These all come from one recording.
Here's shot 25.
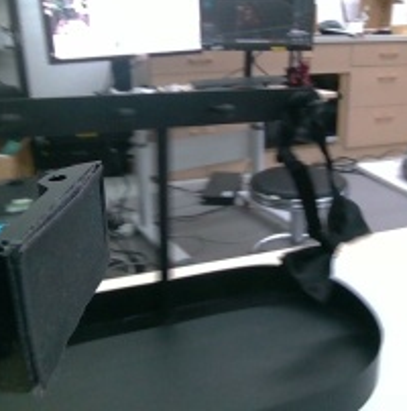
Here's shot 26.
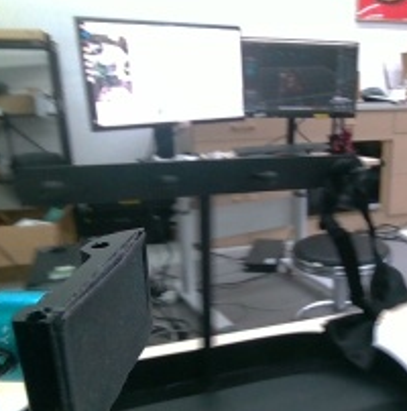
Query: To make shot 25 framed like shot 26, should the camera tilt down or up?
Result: up
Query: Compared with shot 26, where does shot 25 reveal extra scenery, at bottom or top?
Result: bottom
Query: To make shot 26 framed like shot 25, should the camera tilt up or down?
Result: down
